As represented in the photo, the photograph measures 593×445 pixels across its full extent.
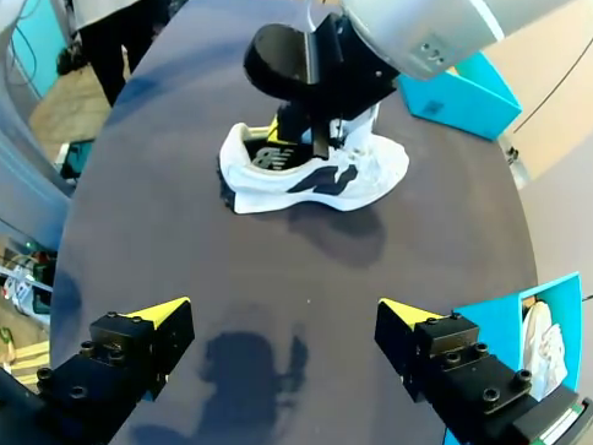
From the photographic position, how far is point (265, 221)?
36.1 cm

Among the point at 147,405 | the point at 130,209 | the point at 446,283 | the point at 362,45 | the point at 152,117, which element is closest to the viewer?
the point at 362,45

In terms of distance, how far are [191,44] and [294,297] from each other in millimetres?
620

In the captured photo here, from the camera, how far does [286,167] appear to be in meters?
0.32

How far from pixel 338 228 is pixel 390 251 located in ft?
0.29

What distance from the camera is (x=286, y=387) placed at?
28.4 cm

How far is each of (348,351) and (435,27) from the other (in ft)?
1.16

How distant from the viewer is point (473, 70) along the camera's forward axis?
1.829 feet

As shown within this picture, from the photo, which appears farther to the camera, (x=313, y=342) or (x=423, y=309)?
(x=423, y=309)

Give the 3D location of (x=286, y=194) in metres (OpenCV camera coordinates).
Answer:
(-0.014, -0.038, 0.348)

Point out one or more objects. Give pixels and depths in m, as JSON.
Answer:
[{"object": "shoe", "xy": [354, 178], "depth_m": 0.344}]

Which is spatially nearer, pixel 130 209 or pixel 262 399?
pixel 262 399

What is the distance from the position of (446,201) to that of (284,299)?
1.126 ft

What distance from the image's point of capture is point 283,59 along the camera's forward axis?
0.17 meters

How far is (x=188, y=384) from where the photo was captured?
0.867 feet

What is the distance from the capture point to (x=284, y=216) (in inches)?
14.48

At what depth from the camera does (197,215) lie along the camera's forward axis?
0.35 metres

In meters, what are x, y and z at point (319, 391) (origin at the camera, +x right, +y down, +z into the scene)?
(0.032, 0.224, 0.287)
